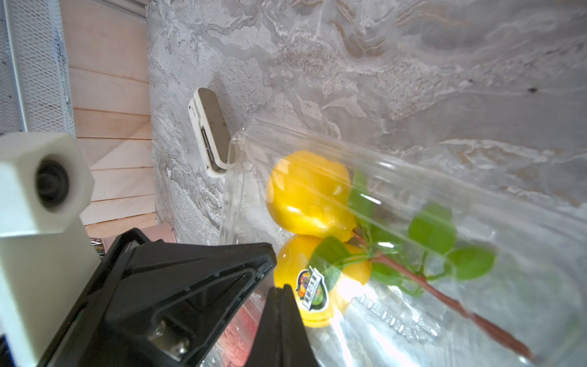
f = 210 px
The side-to-side move that centers the gripper on the sticker at (312, 292) is 0.7 inches to the right.
